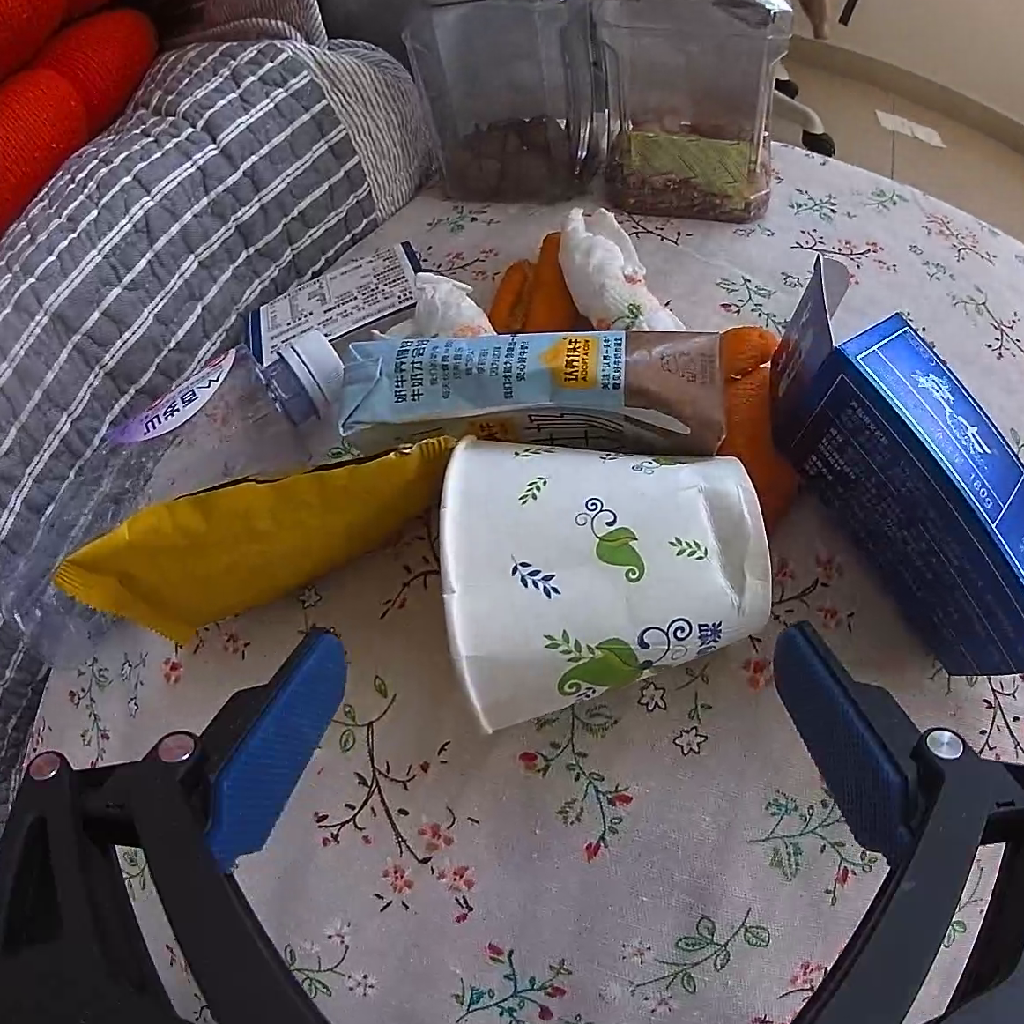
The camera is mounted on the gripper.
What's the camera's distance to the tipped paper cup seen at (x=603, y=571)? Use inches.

Around 5.0 in

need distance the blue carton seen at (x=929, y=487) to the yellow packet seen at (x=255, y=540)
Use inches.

Around 7.2 in

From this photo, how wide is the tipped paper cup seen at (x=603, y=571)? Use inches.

Around 3.1 in

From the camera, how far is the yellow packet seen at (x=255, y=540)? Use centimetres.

Around 13.5 cm

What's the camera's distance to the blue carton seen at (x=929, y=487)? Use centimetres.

Around 11.8 cm

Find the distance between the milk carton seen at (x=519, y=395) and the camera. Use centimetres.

Around 14.9 cm

